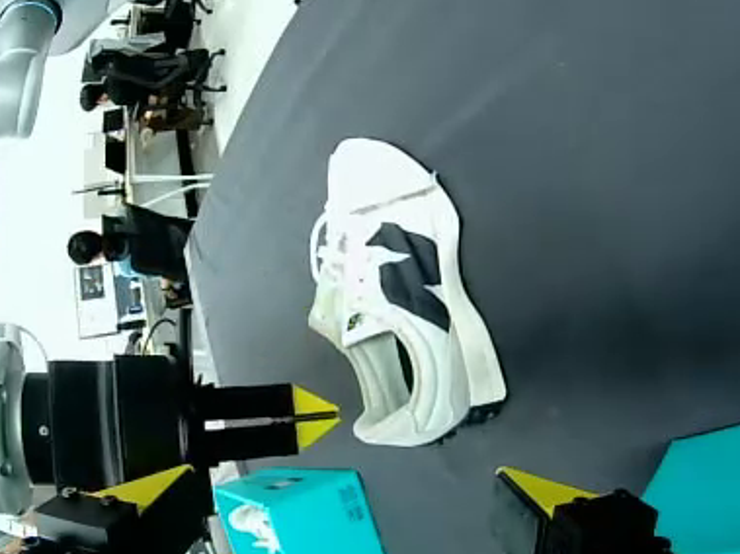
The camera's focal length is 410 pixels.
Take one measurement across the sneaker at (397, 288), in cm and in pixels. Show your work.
Real span ≈ 12.5 cm
Edge pixels: (312, 312), (456, 272)
Span in the image = √((456 − 312)² + (312 − 272)²) = 149 px
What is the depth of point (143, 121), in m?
2.944
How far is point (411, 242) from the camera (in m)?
0.328
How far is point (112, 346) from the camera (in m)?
2.866
